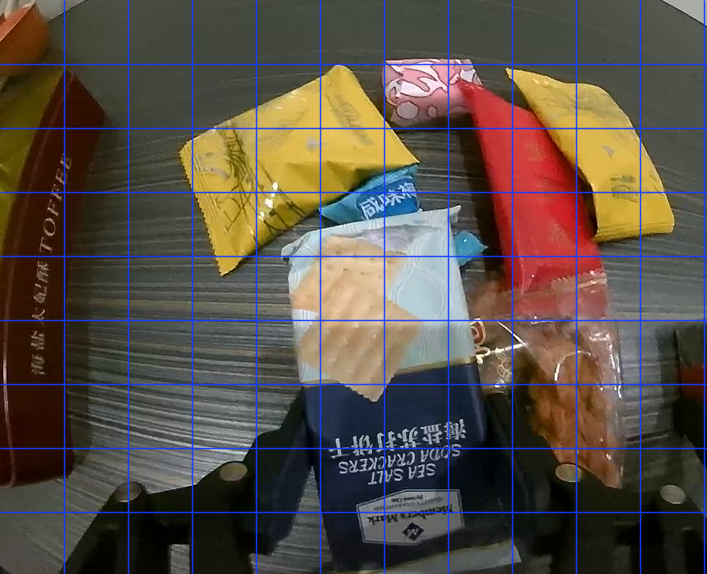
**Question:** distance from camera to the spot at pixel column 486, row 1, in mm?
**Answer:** 196 mm.

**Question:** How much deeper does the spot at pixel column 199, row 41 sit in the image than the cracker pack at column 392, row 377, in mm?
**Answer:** 101 mm.

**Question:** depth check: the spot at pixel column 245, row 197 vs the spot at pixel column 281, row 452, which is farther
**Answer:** The spot at pixel column 245, row 197.

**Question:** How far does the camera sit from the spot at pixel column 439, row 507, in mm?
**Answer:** 88 mm.

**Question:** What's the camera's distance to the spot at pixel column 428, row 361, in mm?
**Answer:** 100 mm.

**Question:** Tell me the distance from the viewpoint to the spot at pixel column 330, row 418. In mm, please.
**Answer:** 99 mm.

